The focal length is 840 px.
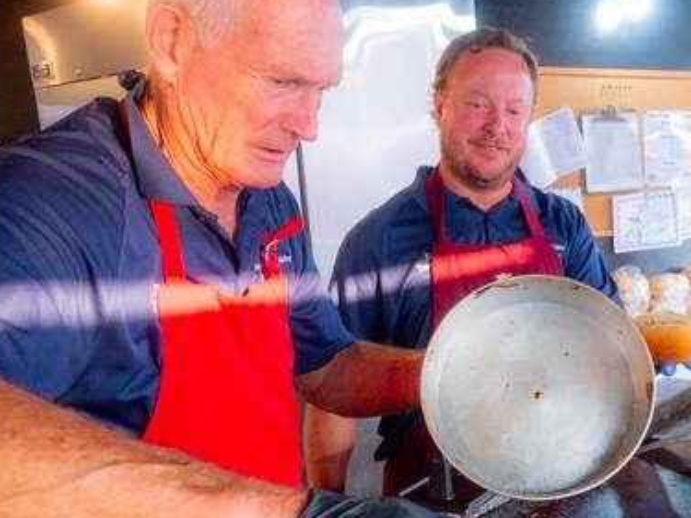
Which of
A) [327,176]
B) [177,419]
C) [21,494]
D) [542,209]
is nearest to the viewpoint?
[21,494]

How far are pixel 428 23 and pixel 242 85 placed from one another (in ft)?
7.65

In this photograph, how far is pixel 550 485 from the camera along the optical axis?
4.92 feet

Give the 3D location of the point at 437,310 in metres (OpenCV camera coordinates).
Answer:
(0.29, 0.16, 2.56)

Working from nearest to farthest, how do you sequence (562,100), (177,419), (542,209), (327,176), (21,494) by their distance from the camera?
1. (21,494)
2. (177,419)
3. (542,209)
4. (327,176)
5. (562,100)

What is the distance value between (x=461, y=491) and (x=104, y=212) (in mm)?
1073

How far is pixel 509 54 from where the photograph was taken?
261cm

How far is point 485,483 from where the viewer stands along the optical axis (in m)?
1.45

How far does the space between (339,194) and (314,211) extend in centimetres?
14

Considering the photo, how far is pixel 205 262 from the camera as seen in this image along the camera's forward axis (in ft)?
5.37

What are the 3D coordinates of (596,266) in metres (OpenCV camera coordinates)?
(0.88, 0.02, 2.85)

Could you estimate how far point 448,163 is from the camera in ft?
8.89

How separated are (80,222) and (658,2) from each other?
4098 mm

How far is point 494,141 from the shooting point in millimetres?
2563

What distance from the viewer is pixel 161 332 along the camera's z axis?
4.91 feet

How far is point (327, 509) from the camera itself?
107cm

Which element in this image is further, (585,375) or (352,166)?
(352,166)

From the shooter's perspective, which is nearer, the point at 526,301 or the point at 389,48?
the point at 526,301

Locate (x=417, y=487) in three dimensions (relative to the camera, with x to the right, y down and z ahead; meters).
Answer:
(0.17, 0.55, 1.98)

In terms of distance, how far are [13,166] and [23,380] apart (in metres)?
0.32

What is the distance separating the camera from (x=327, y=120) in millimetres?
3312

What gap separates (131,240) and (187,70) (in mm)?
311

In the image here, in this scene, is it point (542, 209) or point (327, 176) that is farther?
point (327, 176)
